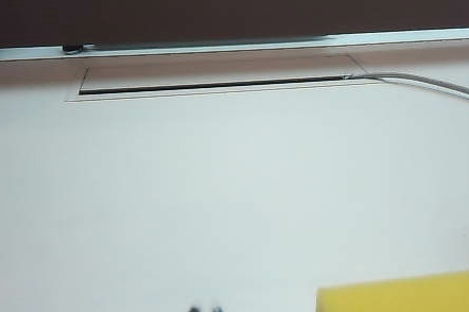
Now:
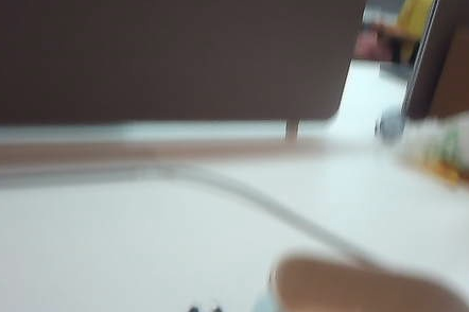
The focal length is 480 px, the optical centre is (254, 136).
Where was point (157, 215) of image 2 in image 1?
[371, 115]
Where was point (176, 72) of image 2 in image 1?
out of view
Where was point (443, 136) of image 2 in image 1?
out of view
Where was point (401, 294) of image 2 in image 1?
out of view
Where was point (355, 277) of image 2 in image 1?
out of view
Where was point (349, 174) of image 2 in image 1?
out of view
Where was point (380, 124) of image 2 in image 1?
out of view
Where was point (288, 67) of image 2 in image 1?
out of view
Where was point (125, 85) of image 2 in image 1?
out of view
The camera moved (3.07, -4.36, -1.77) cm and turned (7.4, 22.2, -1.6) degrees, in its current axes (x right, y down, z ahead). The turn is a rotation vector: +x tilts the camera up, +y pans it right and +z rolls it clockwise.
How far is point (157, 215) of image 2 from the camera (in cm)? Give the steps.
Match in image 1: (371, 115)
Lens distortion: small
Corrected for the turn = (371, 115) rotated by (-7.4, -22.2, 1.6) degrees = (182, 178)
Shift in y = 178 − 215 = -37 px
Pixels from centre = 178 − 136 = 42 px
Depth = (focal length × move down − pixels from centre × move ahead) ÷ shift = (480 × (-4.36) − 42 × (-1.77)) ÷ (-37) = (-2092.8 − (-74.34)) ÷ (-37) = -2018.46 ÷ (-37) = 54.6 cm
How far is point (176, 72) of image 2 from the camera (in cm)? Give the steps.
Match in image 1: out of view, so can't triangulate
Depth ≈ 75.4 cm
